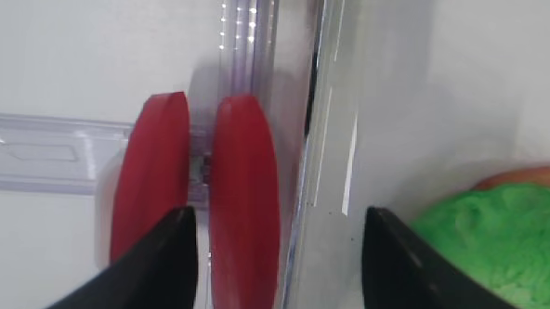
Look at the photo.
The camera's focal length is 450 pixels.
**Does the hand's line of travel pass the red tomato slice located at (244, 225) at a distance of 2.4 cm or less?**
Yes.

